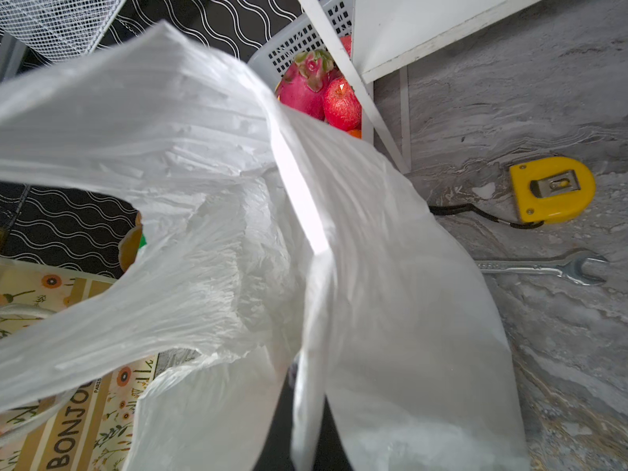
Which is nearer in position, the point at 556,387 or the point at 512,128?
the point at 556,387

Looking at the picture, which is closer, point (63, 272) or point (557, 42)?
point (557, 42)

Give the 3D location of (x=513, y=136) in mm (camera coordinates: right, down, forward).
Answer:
(221, -103, 300)

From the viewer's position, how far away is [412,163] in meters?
0.359

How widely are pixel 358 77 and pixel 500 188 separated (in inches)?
7.53

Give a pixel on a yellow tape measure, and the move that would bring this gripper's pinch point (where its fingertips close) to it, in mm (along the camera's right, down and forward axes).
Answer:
(550, 189), offset (219, -88, 152)

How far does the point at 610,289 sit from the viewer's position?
0.741 feet

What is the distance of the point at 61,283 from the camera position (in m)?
0.449

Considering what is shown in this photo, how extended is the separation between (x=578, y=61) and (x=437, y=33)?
21.1 centimetres

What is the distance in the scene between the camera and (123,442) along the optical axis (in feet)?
1.568

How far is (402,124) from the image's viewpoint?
1.263ft

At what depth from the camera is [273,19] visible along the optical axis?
45.8cm

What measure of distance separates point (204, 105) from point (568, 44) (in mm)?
412

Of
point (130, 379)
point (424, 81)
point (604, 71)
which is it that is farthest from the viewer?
point (130, 379)

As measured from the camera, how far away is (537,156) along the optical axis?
282 millimetres

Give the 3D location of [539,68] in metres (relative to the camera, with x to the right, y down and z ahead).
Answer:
(0.255, -0.178, 0.307)

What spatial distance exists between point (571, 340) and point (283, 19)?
1.858 ft

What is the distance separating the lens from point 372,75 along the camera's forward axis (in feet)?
0.754

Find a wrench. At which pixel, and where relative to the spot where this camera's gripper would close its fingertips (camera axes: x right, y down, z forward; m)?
[542,267], offset (0.214, -0.021, 0.156)
